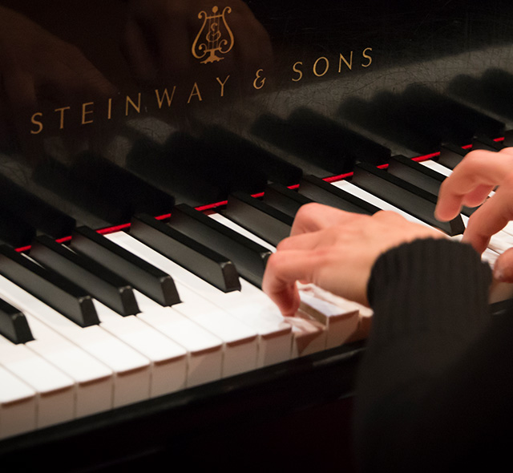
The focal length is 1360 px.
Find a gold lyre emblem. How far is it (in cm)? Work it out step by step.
Location: (213, 36)
Endpoints: (205, 63), (227, 6)
Size in pixels = sqrt((227 - 205)**2 + (63 - 6)**2) = 61 px
Actual size ~ 3.8 cm
Distance = focal length * actual size / size in pixels = 1360 * 3.8 / 61 = 84.7 cm
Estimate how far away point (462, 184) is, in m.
0.837
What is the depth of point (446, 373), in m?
0.608
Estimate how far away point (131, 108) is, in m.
0.822
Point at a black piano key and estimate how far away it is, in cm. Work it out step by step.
Location: (187, 252)
Endpoints: (132, 220), (240, 284)
Size in pixels = sqrt((240 - 132)**2 + (284 - 220)**2) = 126 px
Actual size ~ 7.5 cm
Distance = focal length * actual size / size in pixels = 1360 * 7.5 / 126 = 81.0 cm
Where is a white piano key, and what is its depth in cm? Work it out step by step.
Location: (224, 301)
Endpoints: (112, 234), (290, 346)
Size in pixels = sqrt((290 - 112)**2 + (346 - 234)**2) = 210 px
Actual size ~ 11.8 cm
Distance = focal length * actual size / size in pixels = 1360 * 11.8 / 210 = 76.4 cm
